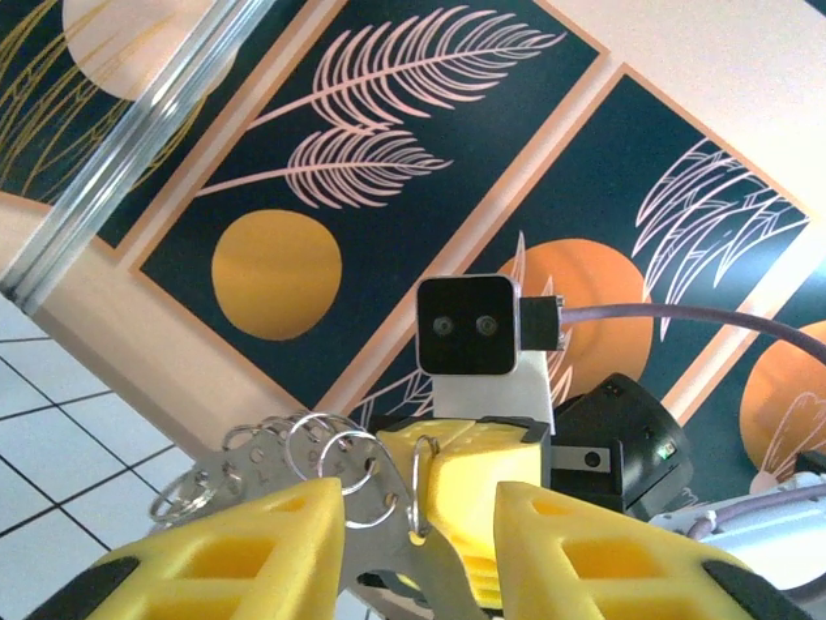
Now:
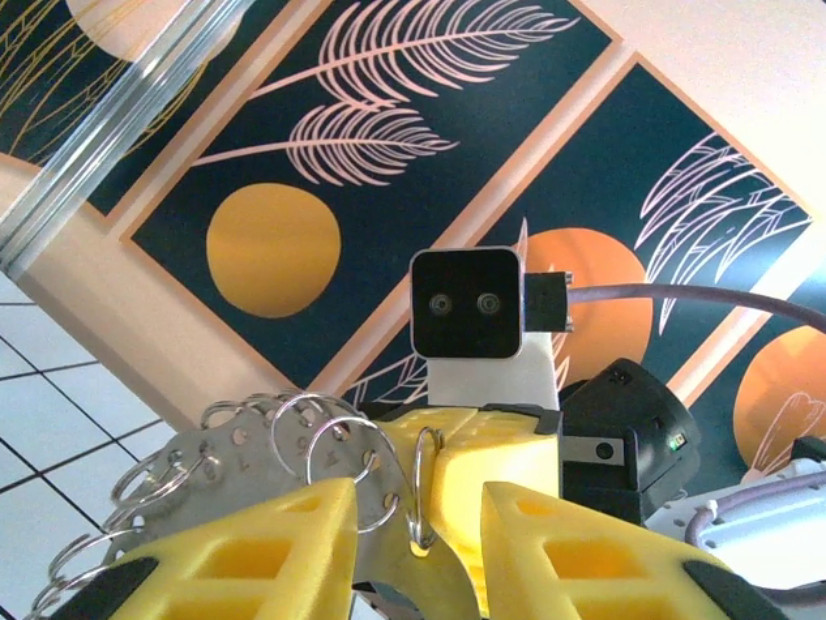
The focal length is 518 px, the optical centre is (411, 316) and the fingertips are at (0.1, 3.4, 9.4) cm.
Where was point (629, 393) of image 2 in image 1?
[620, 406]
